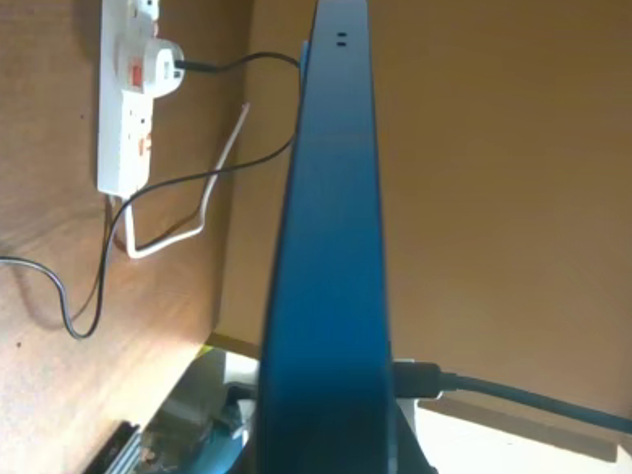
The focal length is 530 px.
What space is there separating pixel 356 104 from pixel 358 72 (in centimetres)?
1.3

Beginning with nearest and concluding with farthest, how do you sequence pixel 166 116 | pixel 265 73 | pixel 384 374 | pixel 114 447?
pixel 384 374 < pixel 166 116 < pixel 114 447 < pixel 265 73

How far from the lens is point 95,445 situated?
2.059 feet

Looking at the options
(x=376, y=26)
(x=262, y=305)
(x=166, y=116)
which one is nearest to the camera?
(x=166, y=116)

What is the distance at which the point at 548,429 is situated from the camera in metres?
0.921

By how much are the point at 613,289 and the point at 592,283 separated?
0.034 meters

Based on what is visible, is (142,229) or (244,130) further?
(244,130)

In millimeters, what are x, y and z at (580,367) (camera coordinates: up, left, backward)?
(-221, -447, -869)

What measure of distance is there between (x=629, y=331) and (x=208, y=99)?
0.748 m

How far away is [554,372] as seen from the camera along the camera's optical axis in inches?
34.73

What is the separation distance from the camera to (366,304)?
66mm

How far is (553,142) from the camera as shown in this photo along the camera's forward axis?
759 millimetres

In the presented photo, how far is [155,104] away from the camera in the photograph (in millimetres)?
581

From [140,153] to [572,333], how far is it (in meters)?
0.722

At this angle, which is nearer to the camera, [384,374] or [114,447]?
[384,374]

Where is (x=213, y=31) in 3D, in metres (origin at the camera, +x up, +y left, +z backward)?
(0.269, 0.133, -0.687)

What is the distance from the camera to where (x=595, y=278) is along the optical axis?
81.2 centimetres

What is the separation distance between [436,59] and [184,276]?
1.607 feet

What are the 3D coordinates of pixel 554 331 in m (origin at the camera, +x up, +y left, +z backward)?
(-0.158, -0.397, -0.857)

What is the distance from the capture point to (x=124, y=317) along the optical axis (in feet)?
2.066

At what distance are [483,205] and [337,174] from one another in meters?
0.777

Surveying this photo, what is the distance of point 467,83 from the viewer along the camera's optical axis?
0.761 metres

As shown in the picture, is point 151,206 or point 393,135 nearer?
point 151,206
